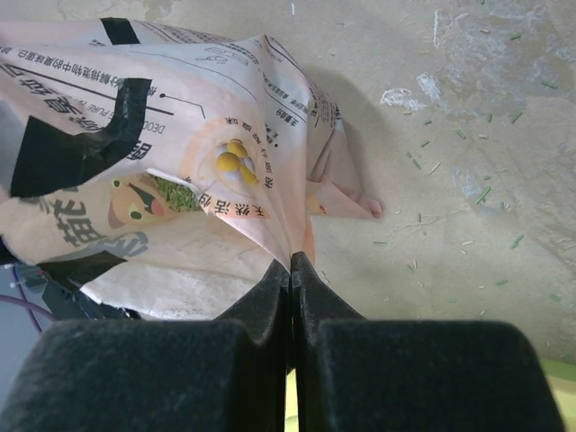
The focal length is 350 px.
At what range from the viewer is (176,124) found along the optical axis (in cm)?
14.0

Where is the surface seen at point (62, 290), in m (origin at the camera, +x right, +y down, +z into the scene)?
(-0.326, 0.098, 0.493)

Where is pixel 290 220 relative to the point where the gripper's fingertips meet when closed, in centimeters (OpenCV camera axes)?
(0.0, -1.6, 0.2)

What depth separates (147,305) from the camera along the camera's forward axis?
14.1cm

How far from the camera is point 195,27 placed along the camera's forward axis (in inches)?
13.01

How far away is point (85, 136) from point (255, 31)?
0.215 m

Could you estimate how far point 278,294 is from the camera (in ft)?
0.315

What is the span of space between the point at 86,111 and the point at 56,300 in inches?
18.57

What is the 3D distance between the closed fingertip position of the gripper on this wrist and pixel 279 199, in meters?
0.025

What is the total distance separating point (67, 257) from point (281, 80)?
0.433ft

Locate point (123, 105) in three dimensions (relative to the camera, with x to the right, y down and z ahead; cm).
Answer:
(-7.0, -4.7, 14.4)

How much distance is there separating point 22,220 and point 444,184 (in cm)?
24.5

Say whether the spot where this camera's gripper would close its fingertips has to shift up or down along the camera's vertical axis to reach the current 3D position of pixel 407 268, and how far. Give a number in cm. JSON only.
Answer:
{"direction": "down", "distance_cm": 2.1}

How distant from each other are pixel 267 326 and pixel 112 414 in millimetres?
45

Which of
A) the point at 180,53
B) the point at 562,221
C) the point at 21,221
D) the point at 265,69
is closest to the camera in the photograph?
the point at 21,221

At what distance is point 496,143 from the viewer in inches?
9.17

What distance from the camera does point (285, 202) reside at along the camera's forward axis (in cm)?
15.5

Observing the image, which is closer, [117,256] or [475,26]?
[117,256]

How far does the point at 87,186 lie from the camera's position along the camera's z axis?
141 millimetres

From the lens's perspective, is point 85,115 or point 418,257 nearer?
point 85,115

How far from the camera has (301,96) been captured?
184 mm

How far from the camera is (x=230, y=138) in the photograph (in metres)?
0.136

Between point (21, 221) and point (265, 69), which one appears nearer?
point (21, 221)

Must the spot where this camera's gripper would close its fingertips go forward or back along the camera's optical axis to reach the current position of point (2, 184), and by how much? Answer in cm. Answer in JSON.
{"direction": "back", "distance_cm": 1.8}

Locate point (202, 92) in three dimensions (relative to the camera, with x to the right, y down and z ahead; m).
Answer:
(-0.038, -0.054, 0.147)

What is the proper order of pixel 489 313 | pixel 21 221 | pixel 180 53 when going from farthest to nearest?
pixel 489 313
pixel 180 53
pixel 21 221

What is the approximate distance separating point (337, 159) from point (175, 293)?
0.490ft
